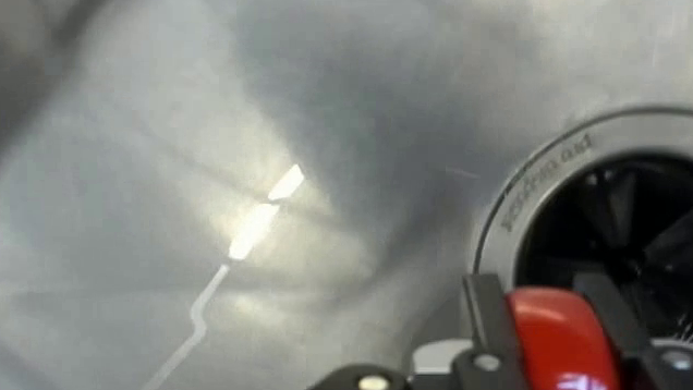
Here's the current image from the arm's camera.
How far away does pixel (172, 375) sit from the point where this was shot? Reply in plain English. That's 28.0 cm.
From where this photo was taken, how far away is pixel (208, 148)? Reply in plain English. The camera is 26.6 cm from pixel (208, 148).
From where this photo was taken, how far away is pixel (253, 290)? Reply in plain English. About 27.3 cm.
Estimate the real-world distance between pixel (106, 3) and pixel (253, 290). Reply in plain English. My estimate is 10.3 cm.
